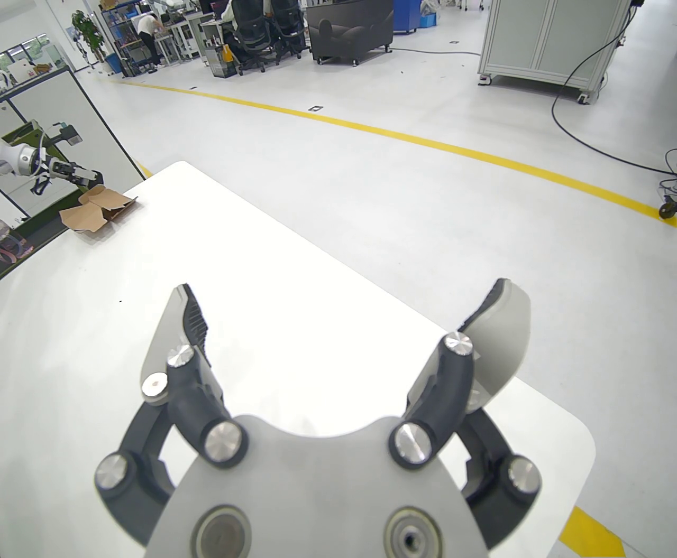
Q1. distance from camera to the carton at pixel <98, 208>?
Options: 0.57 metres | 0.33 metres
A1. 0.57 metres

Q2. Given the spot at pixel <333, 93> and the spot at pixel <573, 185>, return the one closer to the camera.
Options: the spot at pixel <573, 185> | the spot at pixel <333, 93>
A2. the spot at pixel <573, 185>

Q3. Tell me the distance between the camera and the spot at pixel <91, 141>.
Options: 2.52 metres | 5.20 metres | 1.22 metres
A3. 1.22 metres

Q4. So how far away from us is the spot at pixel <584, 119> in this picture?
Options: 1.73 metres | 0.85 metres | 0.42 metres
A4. 1.73 metres

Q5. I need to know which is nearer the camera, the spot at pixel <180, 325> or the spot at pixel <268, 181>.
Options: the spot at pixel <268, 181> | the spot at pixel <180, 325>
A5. the spot at pixel <180, 325>

